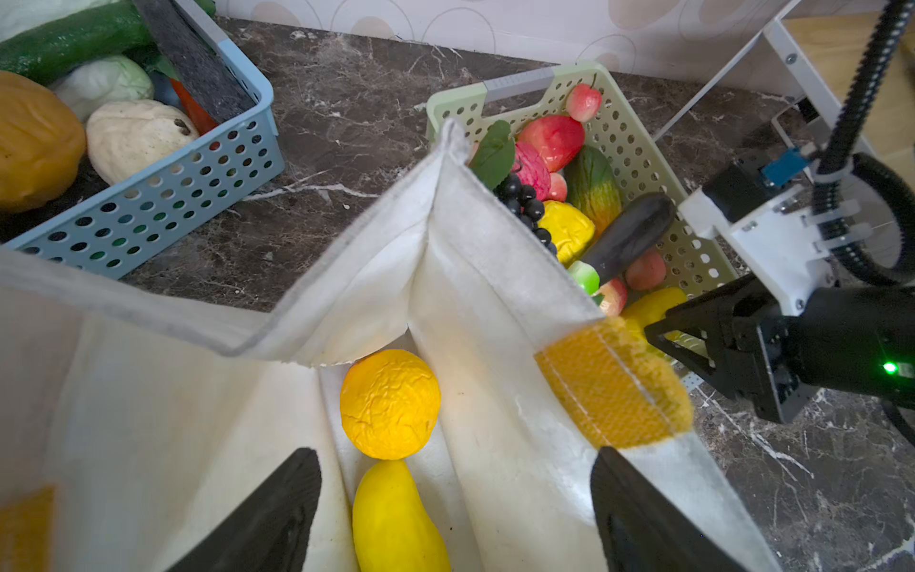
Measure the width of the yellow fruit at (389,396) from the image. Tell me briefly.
My estimate is 0.069 metres.
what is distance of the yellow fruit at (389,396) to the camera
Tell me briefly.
0.212 metres or so.
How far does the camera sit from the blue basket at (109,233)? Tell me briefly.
Roughly 0.222 metres from the viewpoint.
